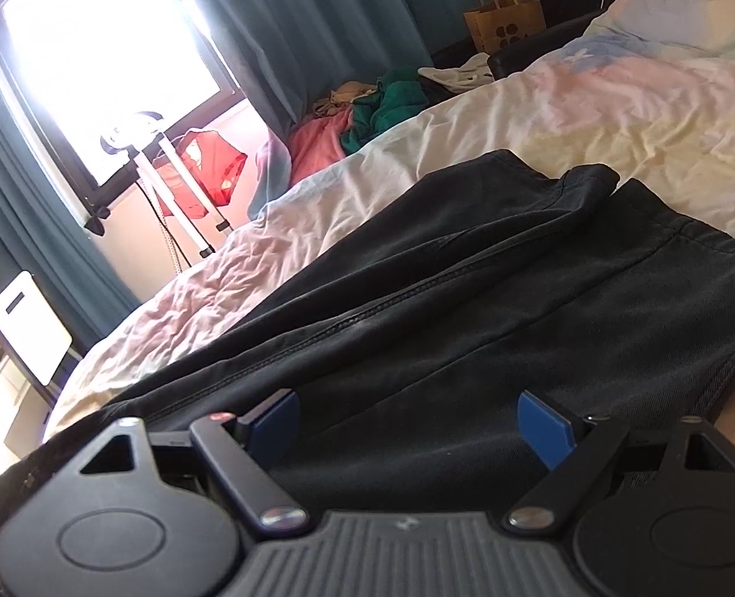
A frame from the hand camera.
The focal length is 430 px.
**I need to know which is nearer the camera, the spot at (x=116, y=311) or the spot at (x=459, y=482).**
spot at (x=459, y=482)

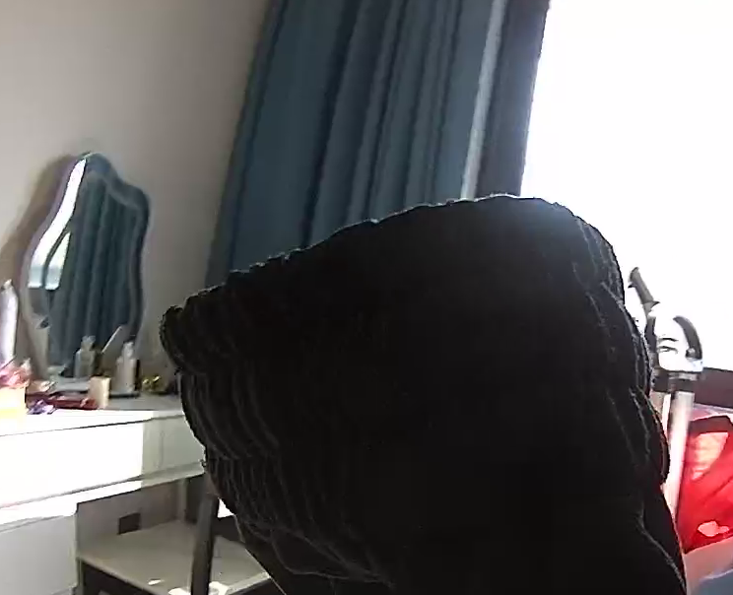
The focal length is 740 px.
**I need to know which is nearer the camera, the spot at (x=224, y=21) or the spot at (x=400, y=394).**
spot at (x=400, y=394)

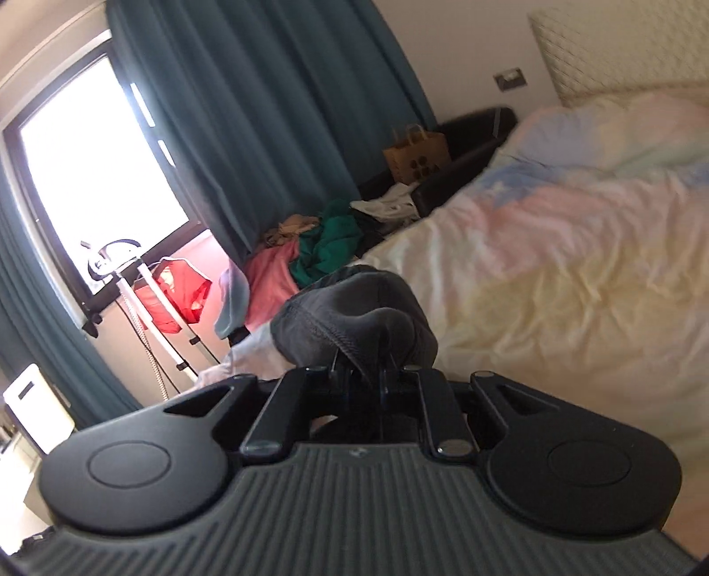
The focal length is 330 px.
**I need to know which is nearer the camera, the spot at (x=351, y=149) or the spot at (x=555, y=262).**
spot at (x=555, y=262)

